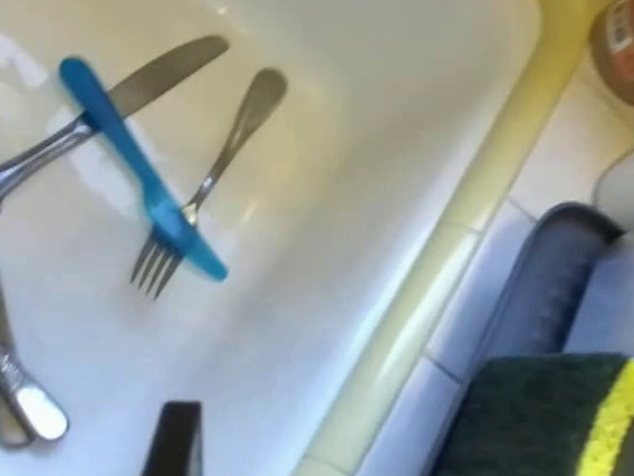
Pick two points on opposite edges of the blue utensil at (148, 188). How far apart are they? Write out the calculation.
Real size ≈ 16.5 cm
Edges: (63, 61), (207, 275)
Apparent size = √((207 − 63)² + (275 − 61)²) = 258 px
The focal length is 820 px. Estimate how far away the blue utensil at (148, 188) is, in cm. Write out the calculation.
Depth = focal length × real size ÷ apparent size = 820 × 16.5 ÷ 258 = 52.4 cm
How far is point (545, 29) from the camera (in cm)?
50.0
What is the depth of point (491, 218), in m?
0.440
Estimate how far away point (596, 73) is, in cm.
49.2
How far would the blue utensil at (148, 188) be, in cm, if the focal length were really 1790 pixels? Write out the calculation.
Depth = focal length × real size ÷ apparent size = 1790 × 16.5 ÷ 258 = 114.5 cm
